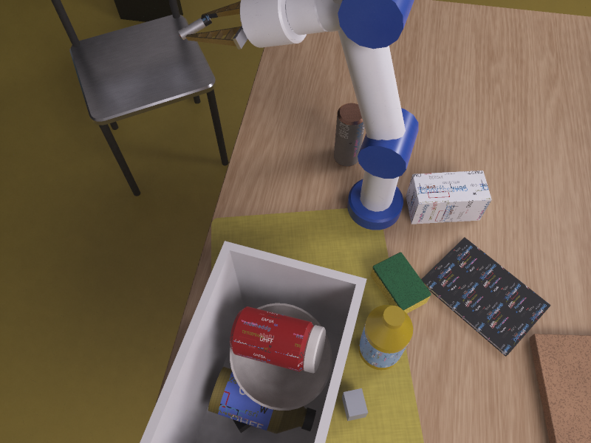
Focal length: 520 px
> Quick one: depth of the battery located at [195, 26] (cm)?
The battery located at [195, 26] sits about 76.0cm away.
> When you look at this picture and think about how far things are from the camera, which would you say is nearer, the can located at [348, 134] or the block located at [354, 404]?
The block is in front.
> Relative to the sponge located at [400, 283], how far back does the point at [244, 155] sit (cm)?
By about 19.1cm.
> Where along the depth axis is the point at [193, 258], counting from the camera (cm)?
196.4cm from the camera.
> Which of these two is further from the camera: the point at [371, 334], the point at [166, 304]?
The point at [166, 304].
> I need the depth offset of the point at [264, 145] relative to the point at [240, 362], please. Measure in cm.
That's about 35.3cm.
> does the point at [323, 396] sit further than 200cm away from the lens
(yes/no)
no
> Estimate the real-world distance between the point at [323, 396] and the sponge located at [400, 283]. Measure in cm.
They're about 22.6cm apart.
